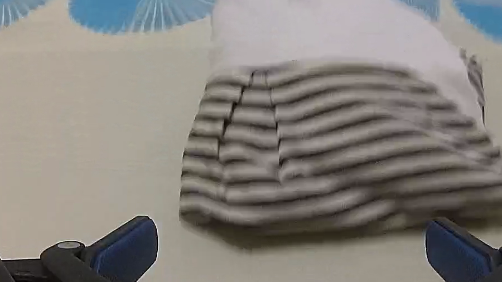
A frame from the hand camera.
Could you tell me whether the black-and-white striped garment would fit into a gap 30 cm wide?
Yes
What's the 3D distance the black-and-white striped garment near (294, 147) to the bed sheet near (34, 74) in cm?
Around 34.6 cm
Estimate depth: the black-and-white striped garment. Measure in cm.
Around 29.9 cm
